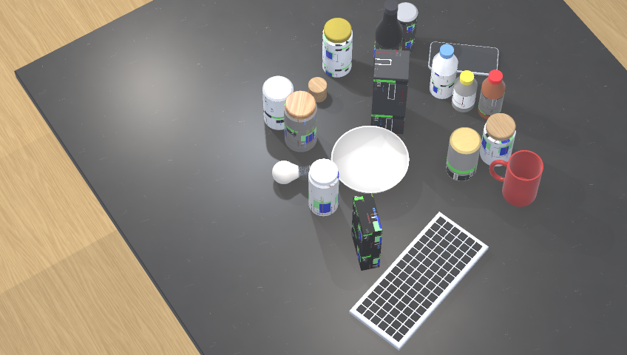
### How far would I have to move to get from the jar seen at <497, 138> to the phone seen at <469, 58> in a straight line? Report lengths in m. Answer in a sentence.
From the jar seen at <497, 138> to the phone seen at <469, 58> it is 0.30 m.

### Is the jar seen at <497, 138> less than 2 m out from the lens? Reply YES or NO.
NO.

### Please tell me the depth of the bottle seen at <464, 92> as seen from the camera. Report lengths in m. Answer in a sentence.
The picture puts the bottle seen at <464, 92> at a depth of 3.34 m.

